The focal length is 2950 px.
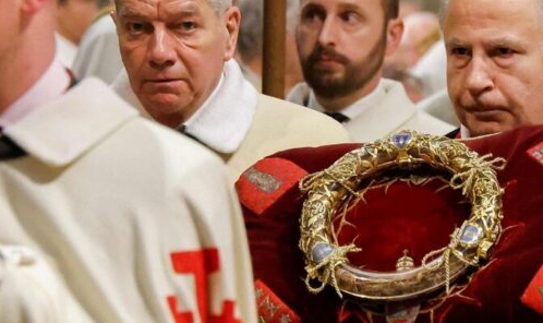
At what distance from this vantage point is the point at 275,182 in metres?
6.42

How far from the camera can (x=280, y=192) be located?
21.0 feet

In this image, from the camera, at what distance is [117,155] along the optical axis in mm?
5149

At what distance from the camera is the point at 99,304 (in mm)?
4999

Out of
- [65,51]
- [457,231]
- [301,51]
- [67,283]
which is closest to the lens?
[67,283]

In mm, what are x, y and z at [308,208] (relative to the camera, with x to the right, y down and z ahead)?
(77, 100, 6250)

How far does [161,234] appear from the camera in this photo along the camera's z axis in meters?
5.08

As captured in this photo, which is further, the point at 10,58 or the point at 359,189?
the point at 359,189

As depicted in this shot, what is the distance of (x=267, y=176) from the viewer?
6.45 metres

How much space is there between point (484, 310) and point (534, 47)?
46.6 inches

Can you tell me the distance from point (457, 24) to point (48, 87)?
6.54 feet

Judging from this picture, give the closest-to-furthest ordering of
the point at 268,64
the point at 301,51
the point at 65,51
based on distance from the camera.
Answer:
1. the point at 268,64
2. the point at 301,51
3. the point at 65,51

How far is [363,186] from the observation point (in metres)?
6.37

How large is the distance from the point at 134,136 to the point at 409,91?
25.6 feet

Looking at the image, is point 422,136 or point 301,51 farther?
point 301,51

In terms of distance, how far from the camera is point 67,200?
5080 millimetres

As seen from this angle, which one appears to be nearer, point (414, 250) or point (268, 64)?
point (414, 250)

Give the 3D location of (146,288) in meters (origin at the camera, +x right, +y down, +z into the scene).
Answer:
(-0.21, 0.22, 5.04)

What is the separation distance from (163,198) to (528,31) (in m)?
2.03

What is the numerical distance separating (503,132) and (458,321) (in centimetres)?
69

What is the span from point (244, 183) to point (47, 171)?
1.41 meters

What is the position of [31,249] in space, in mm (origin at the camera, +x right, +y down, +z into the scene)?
(-406, 148, 4984)

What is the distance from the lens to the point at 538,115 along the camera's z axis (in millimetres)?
6969
